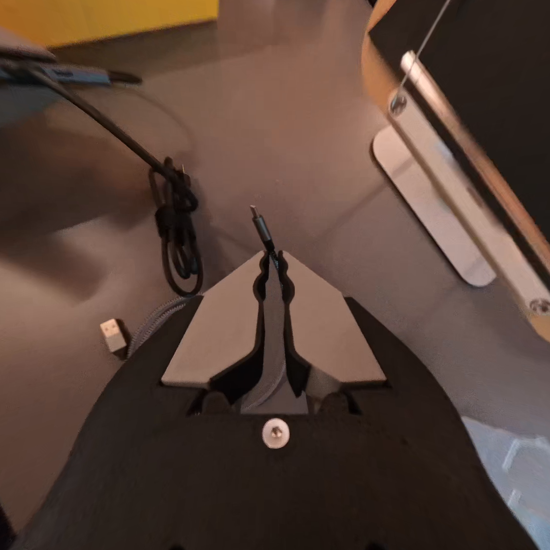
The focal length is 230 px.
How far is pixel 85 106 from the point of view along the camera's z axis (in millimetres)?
151

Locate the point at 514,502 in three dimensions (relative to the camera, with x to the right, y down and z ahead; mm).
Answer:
(141, 134, 136)

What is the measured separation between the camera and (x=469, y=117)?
0.560 ft

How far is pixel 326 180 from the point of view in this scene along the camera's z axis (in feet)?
0.869

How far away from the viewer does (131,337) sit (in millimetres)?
202

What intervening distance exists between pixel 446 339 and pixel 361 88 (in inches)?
12.72

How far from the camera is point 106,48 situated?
0.785ft

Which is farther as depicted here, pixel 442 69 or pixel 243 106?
pixel 243 106

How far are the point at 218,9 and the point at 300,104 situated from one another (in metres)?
0.148

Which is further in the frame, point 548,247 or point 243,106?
point 243,106

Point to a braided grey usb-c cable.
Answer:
(262, 229)

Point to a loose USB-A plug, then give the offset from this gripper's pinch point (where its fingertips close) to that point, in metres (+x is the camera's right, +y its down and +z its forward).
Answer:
[113, 335], offset (-0.136, 0.065, 0.043)

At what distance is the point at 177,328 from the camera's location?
0.080 meters

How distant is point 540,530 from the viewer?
0.800 ft

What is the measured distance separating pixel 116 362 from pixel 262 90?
12.61 inches

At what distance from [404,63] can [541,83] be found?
0.283 feet

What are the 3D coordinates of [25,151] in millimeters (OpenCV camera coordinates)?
(-227, -112, 209)

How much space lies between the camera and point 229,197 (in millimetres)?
240

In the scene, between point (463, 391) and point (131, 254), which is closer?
point (131, 254)
